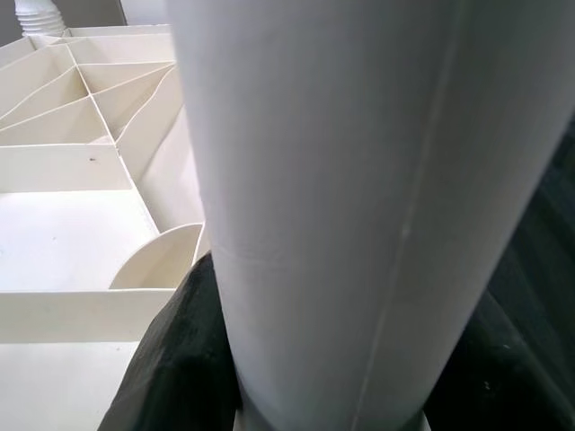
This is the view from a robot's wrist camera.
[request] Tell me if point (406,417) is beyond 0.1 m from the camera. Reply YES or NO.
[reply] NO.
[request] What distance is there between point (444,136) and point (486,65), in meters?
[reply] 0.008
[request] What's the distance from my viewpoint to point (464,28), in meters?
[reply] 0.038
